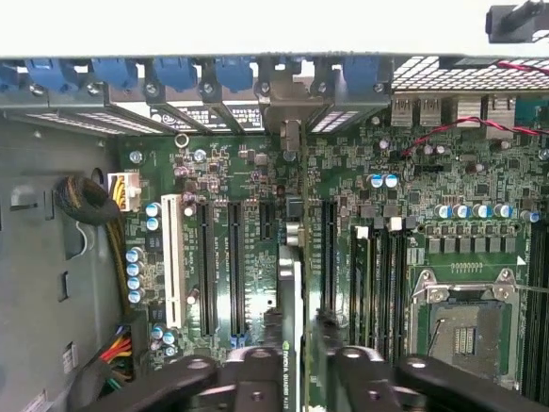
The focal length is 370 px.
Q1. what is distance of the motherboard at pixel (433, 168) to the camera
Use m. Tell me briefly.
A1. Along the camera's viewing axis, the motherboard at pixel (433, 168) is 0.236 m out.

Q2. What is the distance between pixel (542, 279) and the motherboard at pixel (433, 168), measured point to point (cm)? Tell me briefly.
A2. Pixel (542, 279) and the motherboard at pixel (433, 168) are 11.3 cm apart.

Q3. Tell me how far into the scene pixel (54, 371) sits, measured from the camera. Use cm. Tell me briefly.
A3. From the lens, pixel (54, 371) is about 18.1 cm away.

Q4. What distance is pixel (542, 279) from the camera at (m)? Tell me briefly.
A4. Pixel (542, 279) is at a depth of 0.249 m.

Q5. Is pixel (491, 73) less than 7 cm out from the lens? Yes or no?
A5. No.

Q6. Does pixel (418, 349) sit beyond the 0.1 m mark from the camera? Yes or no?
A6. Yes.

